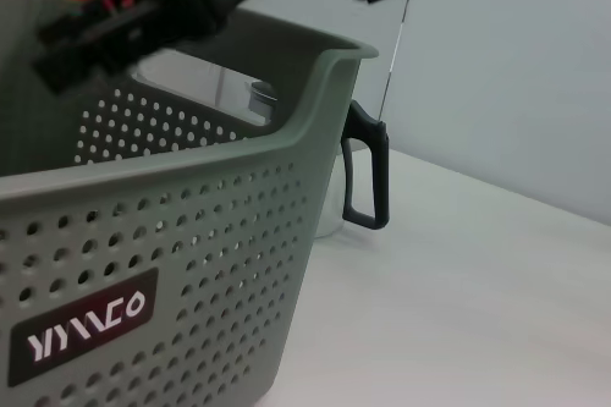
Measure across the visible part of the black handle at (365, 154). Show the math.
Physical size ≈ 10.1 cm
Edges: (365, 111), (365, 226)
Size in pixels = 226 - 111 = 115 px
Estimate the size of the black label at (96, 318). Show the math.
Physical size ≈ 5.5 cm
Edges: (10, 358), (155, 291)
Size in pixels = √((155 - 10)² + (358 - 291)²) = 160 px
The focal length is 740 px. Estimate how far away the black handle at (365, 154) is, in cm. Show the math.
Distance from the camera = focal length × physical size / size in pixels = 740 × 10.1 / 115 = 65.0 cm
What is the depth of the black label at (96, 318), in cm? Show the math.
Distance from the camera = focal length × physical size / size in pixels = 740 × 5.5 / 160 = 25.4 cm
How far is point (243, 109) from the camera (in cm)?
68.9
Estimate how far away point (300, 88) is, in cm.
41.0
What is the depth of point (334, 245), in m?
0.634
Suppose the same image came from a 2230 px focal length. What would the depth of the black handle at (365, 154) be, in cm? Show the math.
Distance from the camera = focal length × physical size / size in pixels = 2230 × 10.1 / 115 = 195.9 cm
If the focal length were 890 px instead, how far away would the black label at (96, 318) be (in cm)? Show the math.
Distance from the camera = focal length × physical size / size in pixels = 890 × 5.5 / 160 = 30.6 cm
